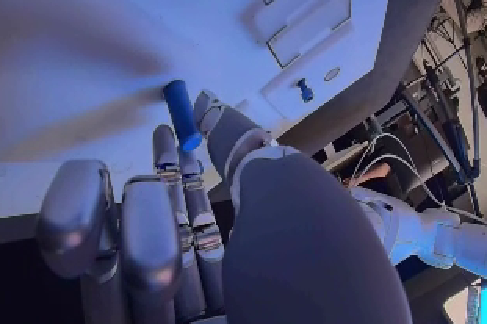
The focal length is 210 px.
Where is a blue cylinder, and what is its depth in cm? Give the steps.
Position in the image: (177, 97)
Edge pixels: (172, 82), (193, 150)
Size in the image = √((193 − 172)² + (150 − 82)²) = 71 px
Actual size ≈ 4.2 cm
Distance = focal length × actual size ÷ size in the image = 210 × 4.2 ÷ 71 = 12.4 cm
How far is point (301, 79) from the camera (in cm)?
21.1
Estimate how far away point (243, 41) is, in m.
0.142
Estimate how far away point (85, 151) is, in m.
0.149
